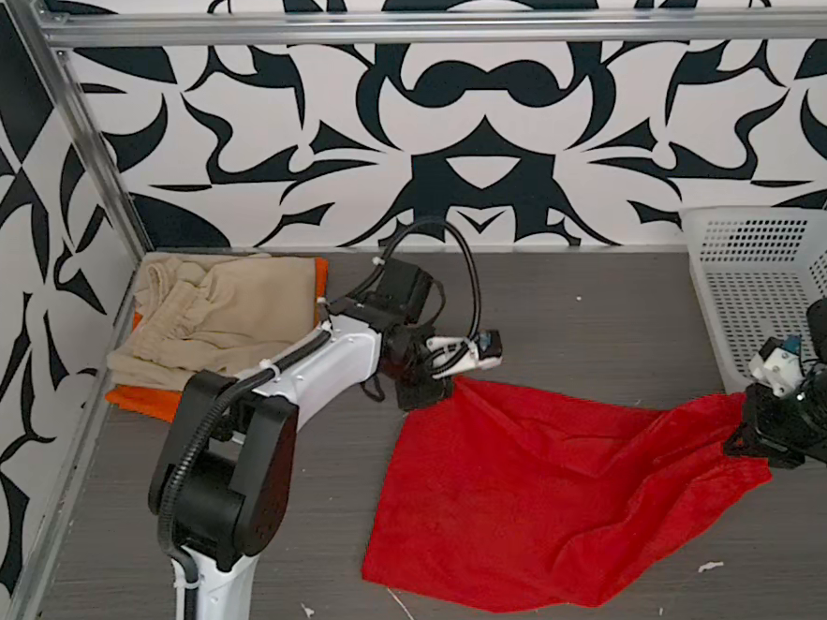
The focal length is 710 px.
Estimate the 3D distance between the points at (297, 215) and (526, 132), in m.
0.417
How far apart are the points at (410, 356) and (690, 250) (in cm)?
52.2
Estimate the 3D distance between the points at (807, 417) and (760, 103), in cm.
58.3
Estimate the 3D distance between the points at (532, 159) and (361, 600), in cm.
71.3
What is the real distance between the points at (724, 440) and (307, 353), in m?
0.500
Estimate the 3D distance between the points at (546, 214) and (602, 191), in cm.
10.3
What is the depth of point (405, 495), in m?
0.922
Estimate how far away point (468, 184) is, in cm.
119.2
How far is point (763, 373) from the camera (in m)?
0.803
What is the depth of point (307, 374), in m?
0.618
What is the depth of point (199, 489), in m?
0.539
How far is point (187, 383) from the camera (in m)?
0.561
